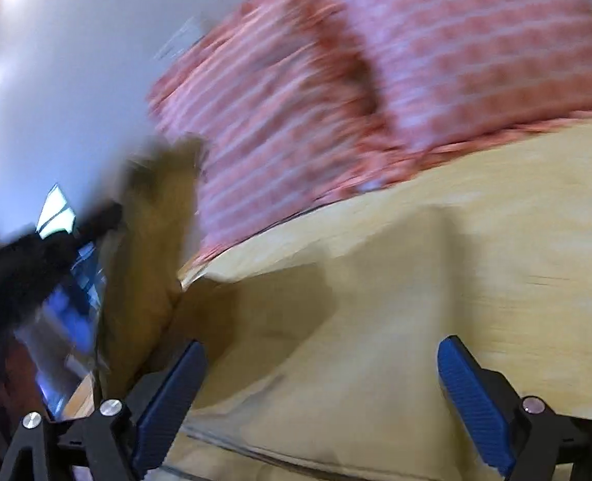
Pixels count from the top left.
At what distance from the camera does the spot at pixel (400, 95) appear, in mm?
415
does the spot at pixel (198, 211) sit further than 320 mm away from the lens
yes
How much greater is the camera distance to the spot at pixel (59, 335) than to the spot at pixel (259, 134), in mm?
1790
